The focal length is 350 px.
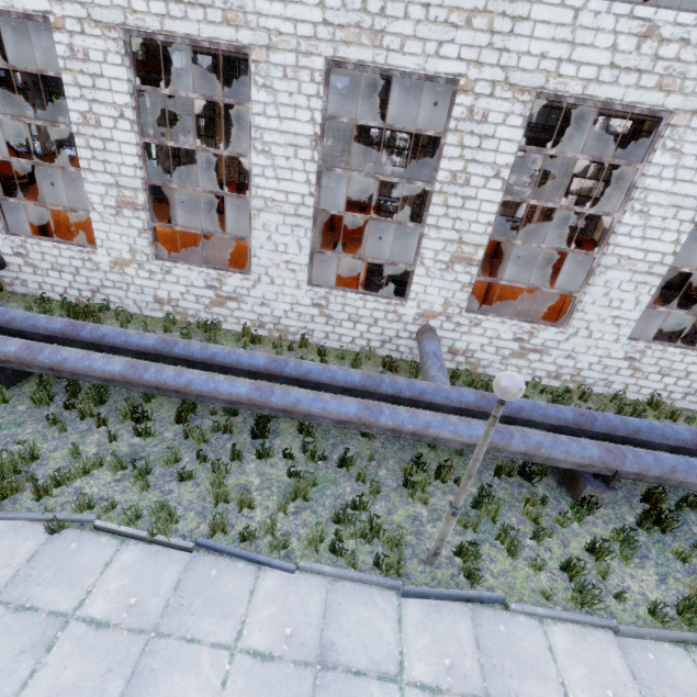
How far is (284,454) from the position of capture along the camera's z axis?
22.0ft

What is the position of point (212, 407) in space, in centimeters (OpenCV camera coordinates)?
(-286, 124, 735)

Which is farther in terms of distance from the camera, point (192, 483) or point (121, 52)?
point (121, 52)

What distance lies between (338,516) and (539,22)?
9933mm

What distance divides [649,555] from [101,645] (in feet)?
27.0

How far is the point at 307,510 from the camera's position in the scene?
231 inches

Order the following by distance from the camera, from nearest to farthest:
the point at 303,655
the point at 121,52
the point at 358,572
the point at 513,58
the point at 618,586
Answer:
the point at 303,655 < the point at 358,572 < the point at 618,586 < the point at 513,58 < the point at 121,52

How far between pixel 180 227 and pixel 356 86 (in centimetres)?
1932

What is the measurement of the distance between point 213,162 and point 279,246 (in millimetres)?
44224

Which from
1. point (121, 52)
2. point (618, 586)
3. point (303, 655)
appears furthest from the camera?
point (121, 52)

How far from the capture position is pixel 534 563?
547 centimetres

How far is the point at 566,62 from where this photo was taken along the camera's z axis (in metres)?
7.11

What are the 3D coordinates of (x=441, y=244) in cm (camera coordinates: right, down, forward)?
(239, -268, 903)

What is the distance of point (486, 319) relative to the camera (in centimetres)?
987

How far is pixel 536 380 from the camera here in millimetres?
10615

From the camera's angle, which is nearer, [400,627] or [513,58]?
[400,627]

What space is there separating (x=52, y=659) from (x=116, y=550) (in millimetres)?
1208

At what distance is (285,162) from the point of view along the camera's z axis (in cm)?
851

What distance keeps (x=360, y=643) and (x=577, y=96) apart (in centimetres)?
1050

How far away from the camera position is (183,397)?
6.55m

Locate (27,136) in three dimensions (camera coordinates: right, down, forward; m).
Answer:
(-24.68, -16.30, 26.96)

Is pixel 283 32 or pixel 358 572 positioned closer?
pixel 358 572

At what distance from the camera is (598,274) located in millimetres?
8996
